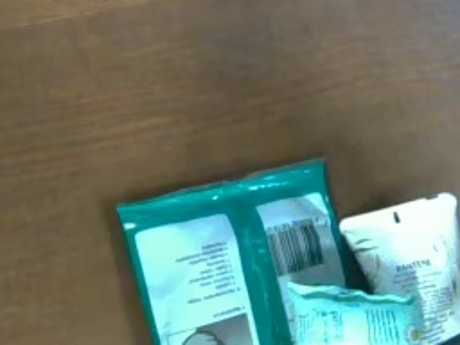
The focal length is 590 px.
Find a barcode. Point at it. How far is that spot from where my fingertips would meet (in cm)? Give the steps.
Where the fingertips would meet: at (190, 335), depth ≈ 9.5 cm
Barcode: at (295, 241), depth ≈ 37.5 cm
Forward = object depth − fingertip depth = 37.5 − 9.5 = 28.0 cm
Right of the fingertips ≈ 6.5 cm
Down from the fingertips ≈ 3.9 cm
Straight-line distance = √(forward² + right² + down²) = √(28.0² + 6.5² + 3.9²) = 29.0 cm
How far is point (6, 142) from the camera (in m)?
0.37
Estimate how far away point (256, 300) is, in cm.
35.5
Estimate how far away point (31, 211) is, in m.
0.36
